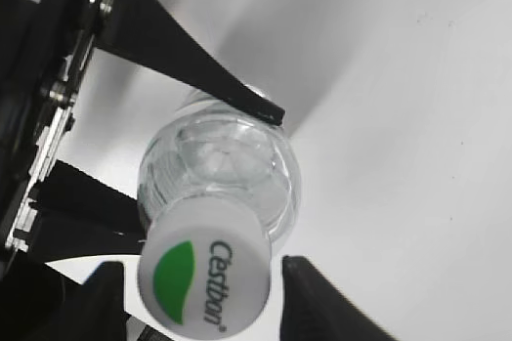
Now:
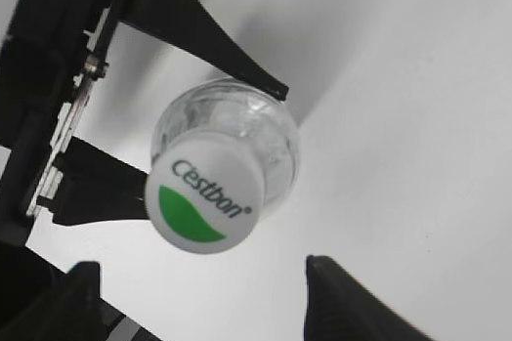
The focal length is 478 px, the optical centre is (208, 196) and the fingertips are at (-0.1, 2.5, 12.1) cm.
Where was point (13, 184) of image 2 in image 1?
out of view
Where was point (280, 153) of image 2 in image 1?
[280, 182]
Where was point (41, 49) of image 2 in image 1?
out of view
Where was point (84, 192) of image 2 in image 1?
[58, 229]
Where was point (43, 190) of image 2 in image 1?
[19, 222]
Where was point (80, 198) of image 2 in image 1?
[54, 234]
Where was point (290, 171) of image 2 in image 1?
[291, 201]
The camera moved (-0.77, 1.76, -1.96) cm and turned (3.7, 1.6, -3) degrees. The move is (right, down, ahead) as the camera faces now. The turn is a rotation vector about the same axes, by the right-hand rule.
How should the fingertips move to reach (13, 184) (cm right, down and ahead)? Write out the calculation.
Same point in image 1: out of view, so can't triangulate
Depth ≈ 18.2 cm
Right of the camera = (x - centre x) * depth / focal length = (13 - 208) * 18.2 / 478 = -7.4 cm
Down from the camera = (y - centre y) * depth / focal length = (184 - 196) * 18.2 / 478 = -0.5 cm
From the fingertips = (right, down, depth) - fingertips = (-7.4, -0.5, 18.2) - (-0.1, 2.5, 12.1) = (-7.3, -3.0, 6.1) cm
Between the fingers? no
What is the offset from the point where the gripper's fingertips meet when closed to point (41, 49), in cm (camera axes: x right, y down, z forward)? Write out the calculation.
Same point in image 1: out of view, so can't triangulate
Depth ≈ 15.3 cm
Right of the camera = (x - centre x) * depth / focal length = (41 - 208) * 15.3 / 478 = -5.3 cm
Down from the camera = (y - centre y) * depth / focal length = (49 - 196) * 15.3 / 478 = -4.7 cm
From the fingertips = (right, down, depth) - fingertips = (-5.3, -4.7, 15.3) - (-0.1, 2.5, 12.1) = (-5.2, -7.2, 3.2) cm
Between the fingers? no
